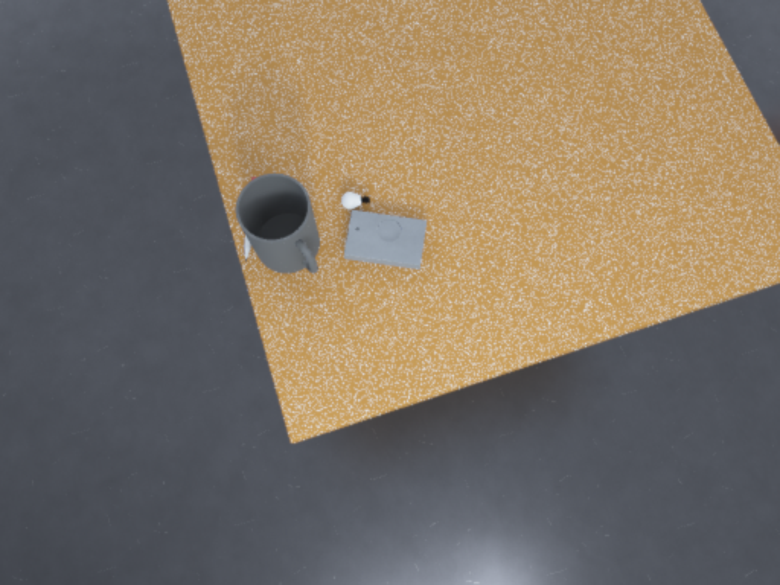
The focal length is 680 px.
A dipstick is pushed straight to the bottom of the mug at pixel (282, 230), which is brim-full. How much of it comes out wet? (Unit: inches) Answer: 4.2
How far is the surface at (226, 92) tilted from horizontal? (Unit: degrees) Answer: 0
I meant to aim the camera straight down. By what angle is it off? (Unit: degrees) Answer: 17
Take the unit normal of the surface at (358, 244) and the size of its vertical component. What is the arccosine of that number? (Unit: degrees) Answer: 0
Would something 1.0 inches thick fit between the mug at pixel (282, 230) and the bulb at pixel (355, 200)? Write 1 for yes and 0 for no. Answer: 1
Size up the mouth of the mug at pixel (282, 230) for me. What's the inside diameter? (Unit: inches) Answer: 3.1
